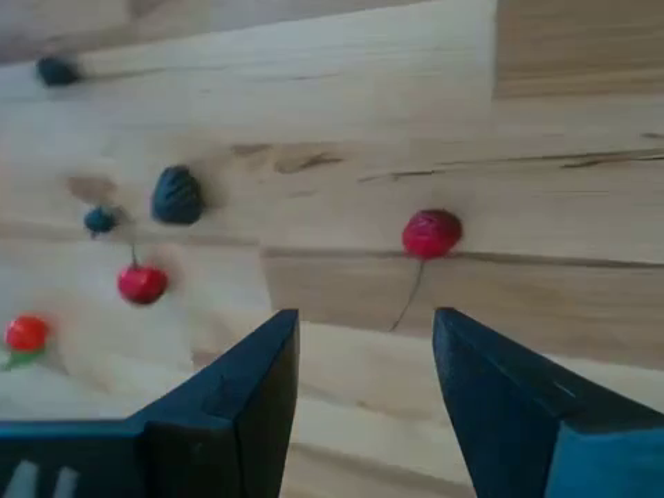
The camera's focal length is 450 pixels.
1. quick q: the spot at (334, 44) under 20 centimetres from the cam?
yes
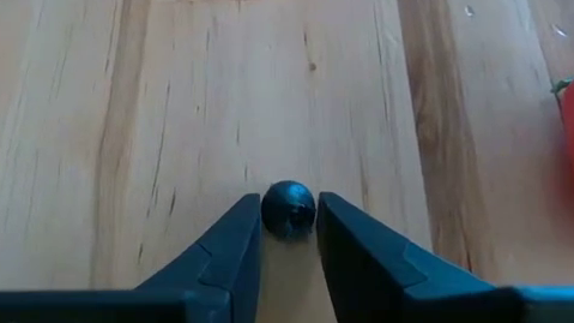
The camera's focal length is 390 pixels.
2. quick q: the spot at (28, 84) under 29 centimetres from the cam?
yes
